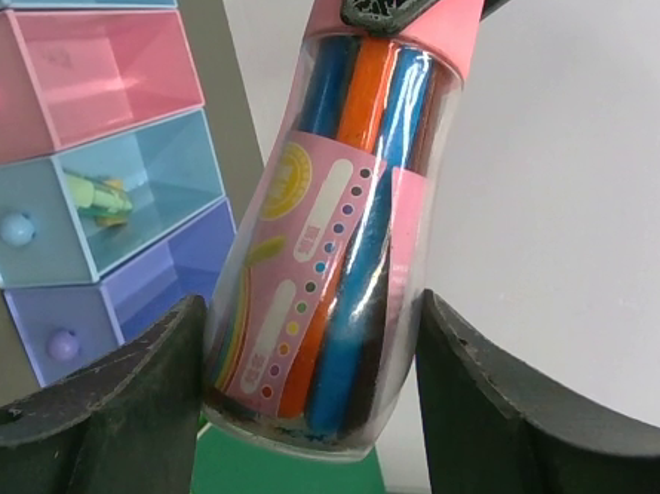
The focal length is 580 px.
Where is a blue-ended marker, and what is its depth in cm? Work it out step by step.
Position in the image: (362, 291)
Opposite edges: (326, 435), (424, 51)
Size in pixels = sqrt((424 - 326)^2 + (435 - 51)^2) = 396 px
Real size ≈ 8.5 cm
Distance = focal length * real size / size in pixels = 580 * 8.5 / 396 = 12.4 cm
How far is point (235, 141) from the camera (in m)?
0.649
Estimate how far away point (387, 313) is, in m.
0.124
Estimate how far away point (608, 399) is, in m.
0.669
